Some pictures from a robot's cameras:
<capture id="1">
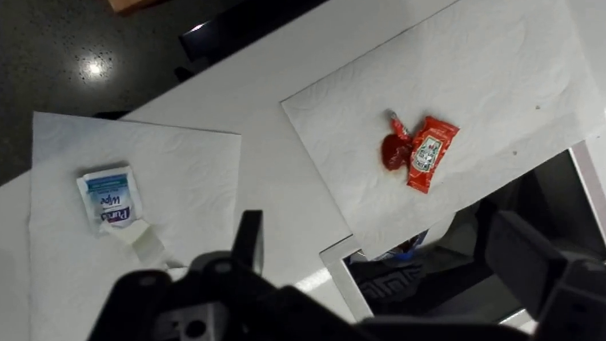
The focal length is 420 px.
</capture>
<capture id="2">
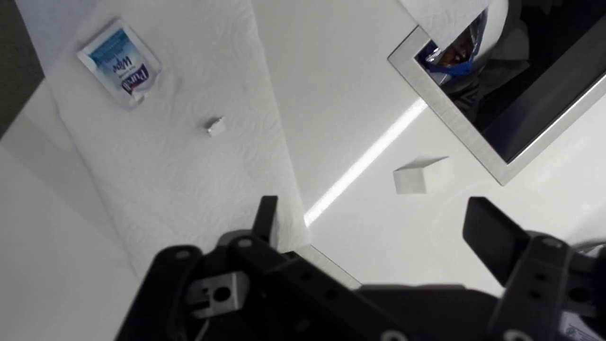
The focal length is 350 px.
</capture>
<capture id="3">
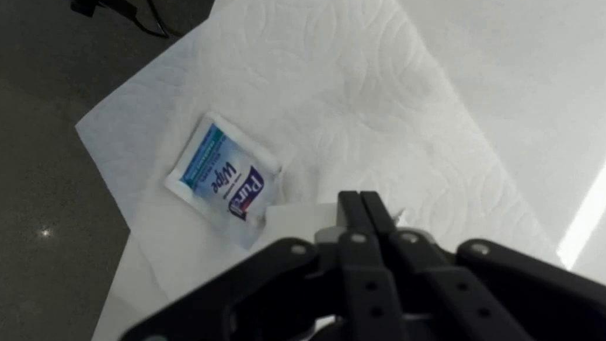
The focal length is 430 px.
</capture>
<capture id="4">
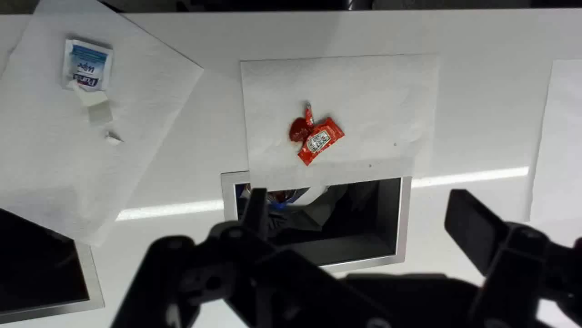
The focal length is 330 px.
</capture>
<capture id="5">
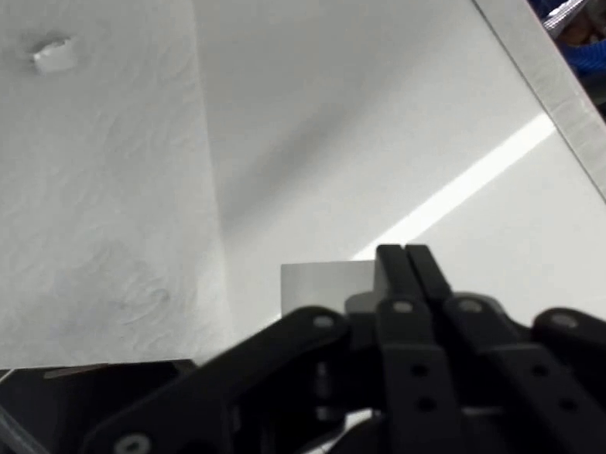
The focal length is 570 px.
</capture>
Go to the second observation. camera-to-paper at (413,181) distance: 35.6 cm
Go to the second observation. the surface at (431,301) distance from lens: 9.0 cm
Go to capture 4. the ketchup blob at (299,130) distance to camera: 46.3 cm
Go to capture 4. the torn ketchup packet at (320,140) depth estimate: 46.9 cm
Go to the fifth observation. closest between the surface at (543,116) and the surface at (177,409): The surface at (177,409)
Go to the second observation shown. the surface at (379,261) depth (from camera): 38.6 cm
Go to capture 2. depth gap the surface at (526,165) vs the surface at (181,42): 7.4 cm
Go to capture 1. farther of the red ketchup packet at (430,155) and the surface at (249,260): The red ketchup packet at (430,155)
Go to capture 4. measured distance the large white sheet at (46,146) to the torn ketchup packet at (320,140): 34.5 cm
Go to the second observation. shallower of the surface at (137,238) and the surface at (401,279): The surface at (137,238)
